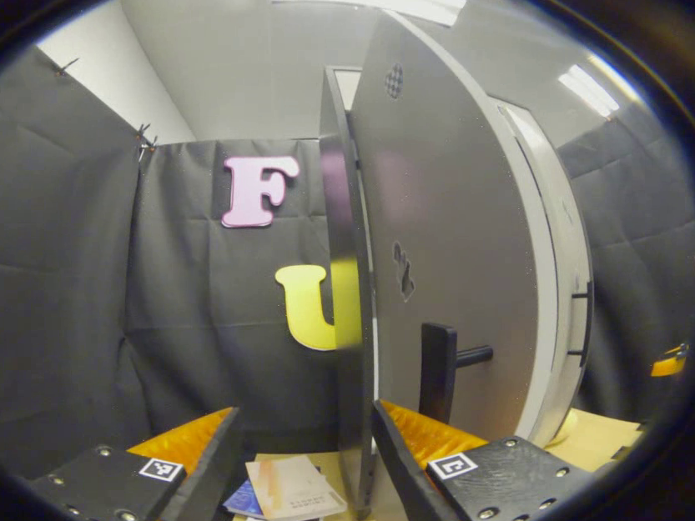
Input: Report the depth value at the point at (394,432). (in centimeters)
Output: 10.8 centimeters.
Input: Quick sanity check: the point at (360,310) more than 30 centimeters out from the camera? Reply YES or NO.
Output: YES.
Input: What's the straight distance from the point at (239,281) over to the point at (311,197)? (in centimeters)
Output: 45.9 centimeters.
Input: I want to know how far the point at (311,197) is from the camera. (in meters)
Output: 1.006 meters.
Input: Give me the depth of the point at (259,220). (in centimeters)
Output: 91.5 centimeters.
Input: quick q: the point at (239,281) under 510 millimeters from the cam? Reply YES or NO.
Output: NO.
